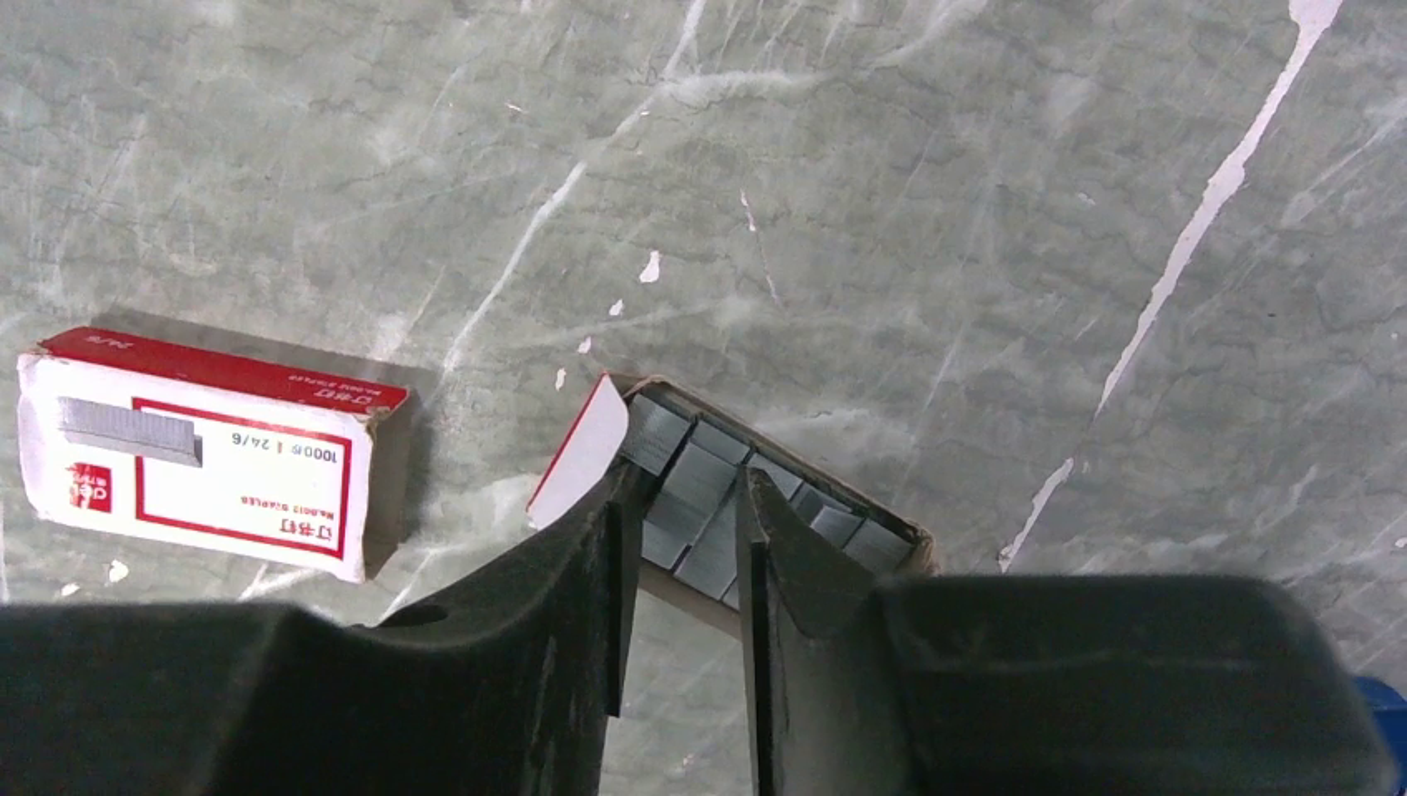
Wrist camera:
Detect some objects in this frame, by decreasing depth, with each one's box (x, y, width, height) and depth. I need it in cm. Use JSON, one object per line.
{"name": "open staple box", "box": [528, 373, 409, 260], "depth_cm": 15.3}
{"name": "red and white box", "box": [18, 327, 392, 255], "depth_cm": 14.0}

